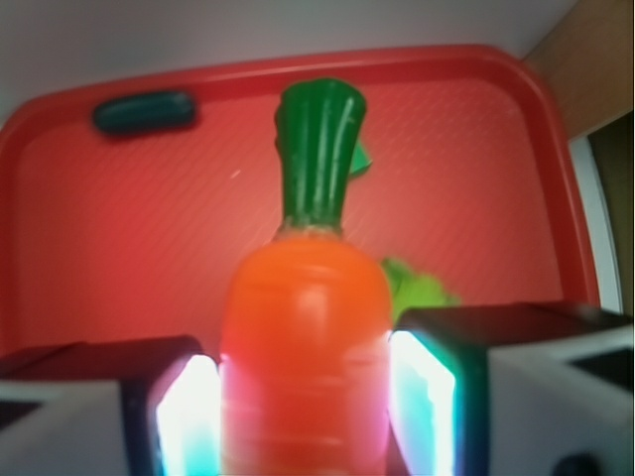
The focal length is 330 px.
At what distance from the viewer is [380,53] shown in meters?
0.225

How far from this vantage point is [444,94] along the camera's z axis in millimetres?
234

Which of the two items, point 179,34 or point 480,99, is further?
point 480,99

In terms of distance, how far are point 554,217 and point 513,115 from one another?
0.081 meters

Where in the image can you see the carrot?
[307, 328]

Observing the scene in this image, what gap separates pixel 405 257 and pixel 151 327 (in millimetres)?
176

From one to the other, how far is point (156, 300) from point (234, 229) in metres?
0.070

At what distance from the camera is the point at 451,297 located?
19.4cm

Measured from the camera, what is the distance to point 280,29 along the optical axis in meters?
0.205

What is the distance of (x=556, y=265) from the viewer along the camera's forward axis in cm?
22.2

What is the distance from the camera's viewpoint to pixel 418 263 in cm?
22.0

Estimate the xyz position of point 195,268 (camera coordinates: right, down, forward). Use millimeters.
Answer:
(-70, 17, 218)

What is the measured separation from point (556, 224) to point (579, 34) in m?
0.127

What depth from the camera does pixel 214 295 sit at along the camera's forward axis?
0.708ft

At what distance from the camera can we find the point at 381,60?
224 millimetres

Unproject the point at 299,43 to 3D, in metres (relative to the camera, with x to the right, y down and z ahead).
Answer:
(-0.002, -0.135, 0.216)
